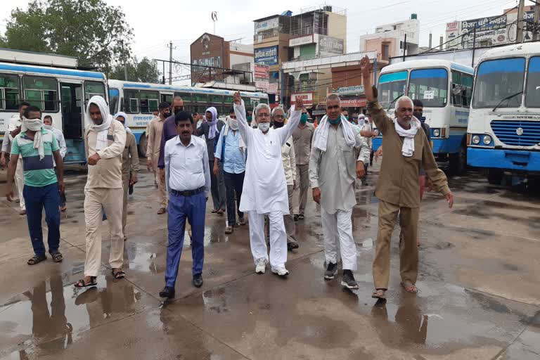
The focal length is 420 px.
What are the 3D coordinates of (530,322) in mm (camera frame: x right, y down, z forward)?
(2179, 1191, 3482)

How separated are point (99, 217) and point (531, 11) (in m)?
52.7

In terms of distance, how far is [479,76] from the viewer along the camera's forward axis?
32.0 ft

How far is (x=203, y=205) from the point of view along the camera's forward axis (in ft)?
13.8

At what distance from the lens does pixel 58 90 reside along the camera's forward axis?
12914mm

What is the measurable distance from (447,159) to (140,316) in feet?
42.6

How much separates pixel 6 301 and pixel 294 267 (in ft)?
9.66

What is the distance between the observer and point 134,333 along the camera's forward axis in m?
3.35

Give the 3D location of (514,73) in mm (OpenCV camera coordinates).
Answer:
(5373, -2343, 9156)

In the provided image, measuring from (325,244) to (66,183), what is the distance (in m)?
9.22

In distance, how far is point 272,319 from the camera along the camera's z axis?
3564 millimetres

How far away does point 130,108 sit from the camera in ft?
57.3

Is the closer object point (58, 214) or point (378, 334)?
point (378, 334)

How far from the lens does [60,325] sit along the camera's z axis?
11.5ft

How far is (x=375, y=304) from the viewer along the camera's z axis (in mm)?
3826

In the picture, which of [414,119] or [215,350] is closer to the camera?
[215,350]

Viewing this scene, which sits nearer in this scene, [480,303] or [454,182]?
[480,303]

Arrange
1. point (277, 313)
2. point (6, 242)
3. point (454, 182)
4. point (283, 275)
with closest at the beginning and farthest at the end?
point (277, 313), point (283, 275), point (6, 242), point (454, 182)

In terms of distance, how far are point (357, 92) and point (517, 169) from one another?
27.7m

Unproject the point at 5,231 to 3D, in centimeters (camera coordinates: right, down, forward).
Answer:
(-414, 81, 651)

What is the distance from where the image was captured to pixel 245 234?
6.24 m

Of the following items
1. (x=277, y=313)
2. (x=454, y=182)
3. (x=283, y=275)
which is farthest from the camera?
(x=454, y=182)

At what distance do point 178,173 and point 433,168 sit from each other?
251 cm
